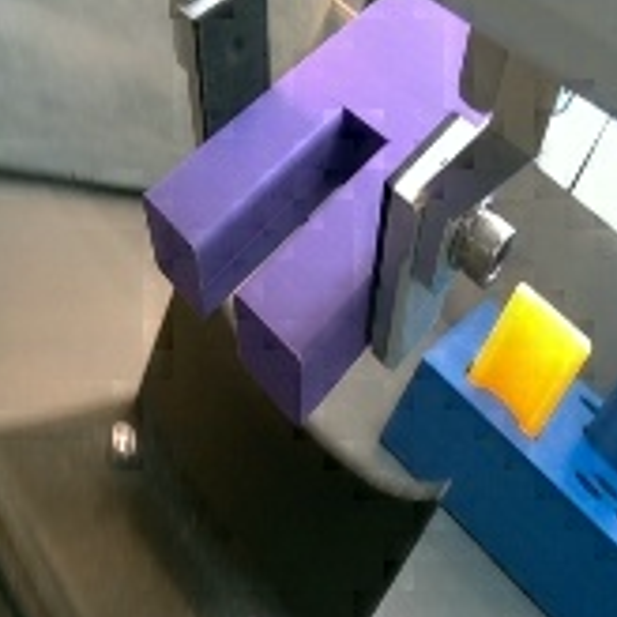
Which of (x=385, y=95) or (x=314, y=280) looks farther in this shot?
(x=385, y=95)

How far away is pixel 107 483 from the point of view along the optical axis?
207mm

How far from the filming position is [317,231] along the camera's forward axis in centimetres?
12.7

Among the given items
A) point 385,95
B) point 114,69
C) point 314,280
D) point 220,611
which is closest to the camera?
point 314,280

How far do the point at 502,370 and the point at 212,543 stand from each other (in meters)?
0.22

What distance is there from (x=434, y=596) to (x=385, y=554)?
110 millimetres

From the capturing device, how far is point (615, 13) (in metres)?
0.06

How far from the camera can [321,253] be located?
0.12 metres

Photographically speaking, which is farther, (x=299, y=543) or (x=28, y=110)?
(x=28, y=110)

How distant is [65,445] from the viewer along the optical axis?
20.9 cm

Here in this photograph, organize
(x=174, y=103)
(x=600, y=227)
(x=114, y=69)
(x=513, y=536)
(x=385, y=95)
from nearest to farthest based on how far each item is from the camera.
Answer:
(x=385, y=95), (x=513, y=536), (x=114, y=69), (x=174, y=103), (x=600, y=227)

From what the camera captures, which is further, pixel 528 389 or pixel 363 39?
pixel 528 389

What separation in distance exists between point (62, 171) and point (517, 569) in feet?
1.06

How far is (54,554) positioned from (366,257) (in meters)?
0.12

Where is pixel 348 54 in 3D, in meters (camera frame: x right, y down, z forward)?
(0.010, -0.049, 0.154)

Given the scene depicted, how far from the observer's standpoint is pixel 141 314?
31.3 cm

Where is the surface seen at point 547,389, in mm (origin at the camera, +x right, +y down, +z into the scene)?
(138, 35, 344)

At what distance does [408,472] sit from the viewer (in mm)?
354

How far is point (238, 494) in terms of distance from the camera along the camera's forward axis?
22.2cm

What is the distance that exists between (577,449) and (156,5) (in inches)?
15.02

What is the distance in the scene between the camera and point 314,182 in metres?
0.15

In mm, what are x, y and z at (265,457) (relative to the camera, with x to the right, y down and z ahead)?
(-16, 41, 215)

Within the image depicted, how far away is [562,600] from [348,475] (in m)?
0.20
